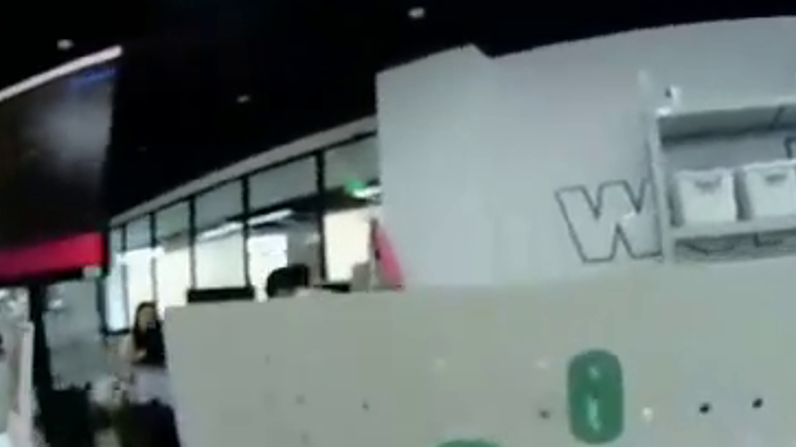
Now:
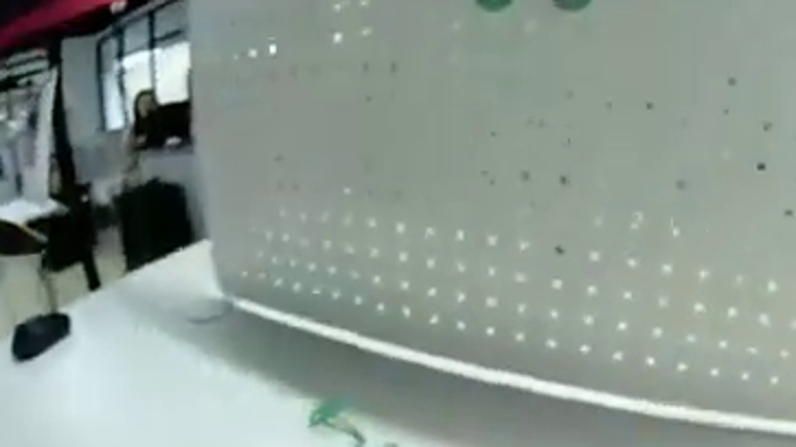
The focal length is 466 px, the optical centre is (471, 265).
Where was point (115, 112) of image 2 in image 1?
[116, 309]
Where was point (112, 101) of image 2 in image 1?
[113, 297]
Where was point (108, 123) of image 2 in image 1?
[109, 320]
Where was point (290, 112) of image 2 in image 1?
out of view
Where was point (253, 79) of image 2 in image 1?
out of view
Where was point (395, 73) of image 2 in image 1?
out of view
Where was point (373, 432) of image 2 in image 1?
out of view
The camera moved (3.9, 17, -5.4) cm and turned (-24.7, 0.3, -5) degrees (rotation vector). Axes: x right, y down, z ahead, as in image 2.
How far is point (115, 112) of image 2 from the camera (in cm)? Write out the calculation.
In image 1: (116, 309)
Lens distortion: too large to triangulate
Depth ≈ 397.1 cm
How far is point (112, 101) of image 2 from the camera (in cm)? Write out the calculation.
In image 1: (113, 297)
Lens distortion: too large to triangulate
Depth ≈ 393.9 cm
